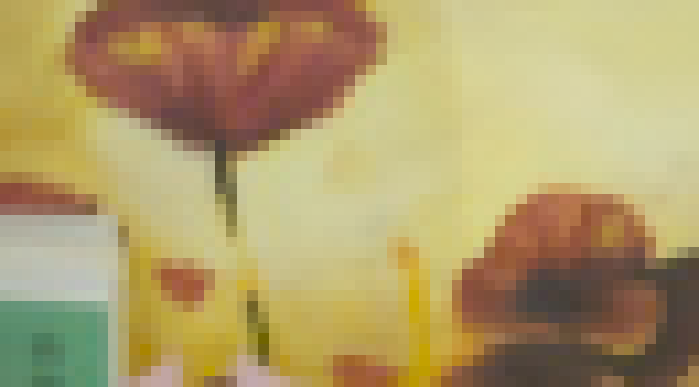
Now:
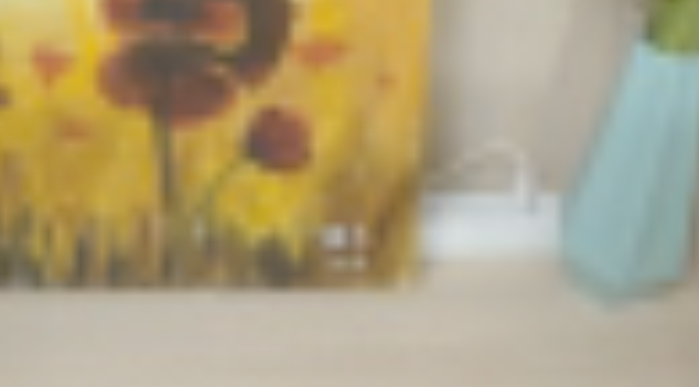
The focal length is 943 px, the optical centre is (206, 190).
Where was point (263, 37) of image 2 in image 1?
[677, 335]
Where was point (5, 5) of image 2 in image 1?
[294, 287]
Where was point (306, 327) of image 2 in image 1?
out of view
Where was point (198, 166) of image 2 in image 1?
out of view
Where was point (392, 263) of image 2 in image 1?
out of view
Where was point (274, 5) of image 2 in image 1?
out of view
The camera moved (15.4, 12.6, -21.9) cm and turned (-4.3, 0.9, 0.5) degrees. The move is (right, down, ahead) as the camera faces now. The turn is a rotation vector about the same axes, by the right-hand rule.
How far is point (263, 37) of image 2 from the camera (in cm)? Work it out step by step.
Match in image 1: (677, 335)
Lens distortion: too large to triangulate
Estimated depth ≈ 57.8 cm
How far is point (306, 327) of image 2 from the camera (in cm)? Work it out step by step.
Match in image 1: out of view, so can't triangulate
Estimated depth ≈ 63.1 cm
